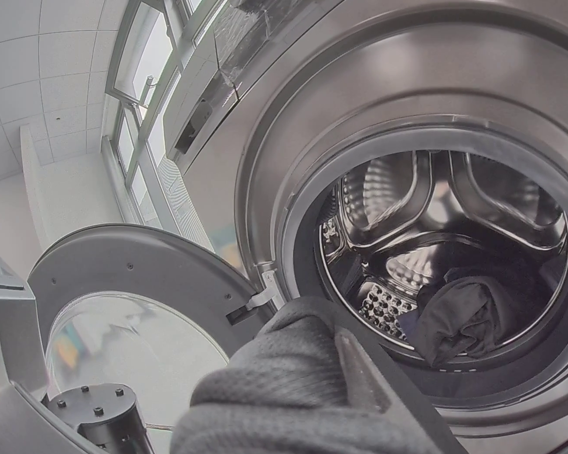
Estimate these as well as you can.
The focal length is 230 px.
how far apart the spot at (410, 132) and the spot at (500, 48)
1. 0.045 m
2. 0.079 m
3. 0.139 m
2. 0.079 m

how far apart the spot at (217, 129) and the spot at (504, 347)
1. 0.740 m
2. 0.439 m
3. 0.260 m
2. 0.439 m

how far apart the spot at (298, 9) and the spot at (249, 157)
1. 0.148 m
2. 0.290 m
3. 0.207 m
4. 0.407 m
1. 0.148 m

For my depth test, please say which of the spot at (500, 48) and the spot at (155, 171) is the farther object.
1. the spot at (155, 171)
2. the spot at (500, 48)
1. the spot at (155, 171)

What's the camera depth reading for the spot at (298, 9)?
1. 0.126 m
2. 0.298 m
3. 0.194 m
1. 0.126 m

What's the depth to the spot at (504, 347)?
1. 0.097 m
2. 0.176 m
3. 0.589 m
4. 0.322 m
2. 0.176 m

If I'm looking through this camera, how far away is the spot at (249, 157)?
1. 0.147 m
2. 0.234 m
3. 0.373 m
2. 0.234 m

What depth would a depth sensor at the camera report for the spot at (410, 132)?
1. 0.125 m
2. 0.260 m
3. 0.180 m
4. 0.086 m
1. 0.125 m

